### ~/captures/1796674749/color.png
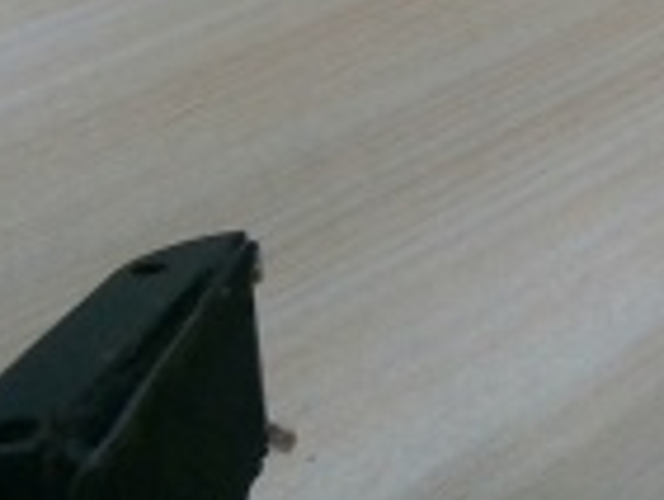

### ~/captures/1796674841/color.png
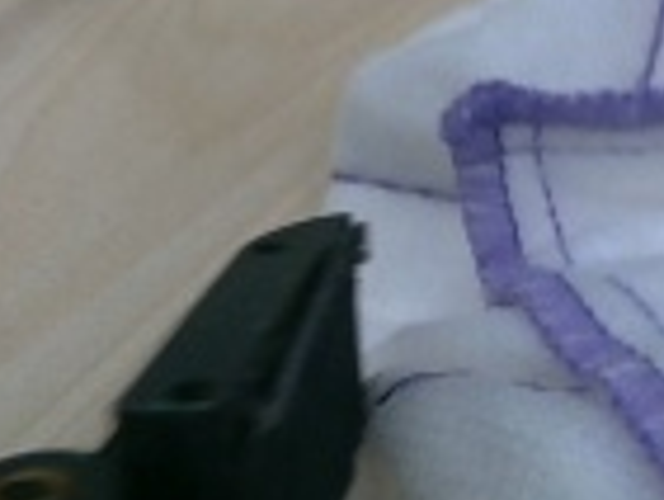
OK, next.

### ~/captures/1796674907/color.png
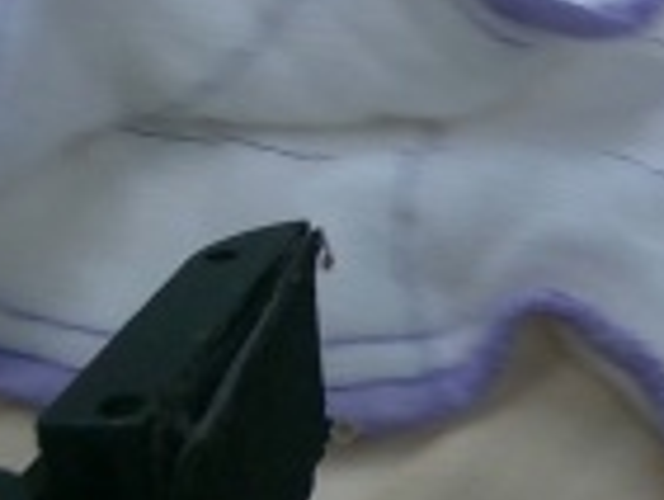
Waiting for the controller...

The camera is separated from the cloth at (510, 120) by 0.163 m.
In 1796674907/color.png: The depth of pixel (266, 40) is 0.158 m.
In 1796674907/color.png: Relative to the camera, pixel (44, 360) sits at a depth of 0.147 m.
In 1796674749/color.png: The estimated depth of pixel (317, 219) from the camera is 0.160 m.
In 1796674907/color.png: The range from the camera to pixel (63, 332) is 0.149 m.
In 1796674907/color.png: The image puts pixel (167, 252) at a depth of 0.155 m.
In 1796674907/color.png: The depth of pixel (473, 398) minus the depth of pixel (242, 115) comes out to -0.022 m.
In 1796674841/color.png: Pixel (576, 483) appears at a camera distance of 0.089 m.
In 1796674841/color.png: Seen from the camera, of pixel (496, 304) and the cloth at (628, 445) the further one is pixel (496, 304).
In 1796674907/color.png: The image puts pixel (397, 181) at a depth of 0.159 m.
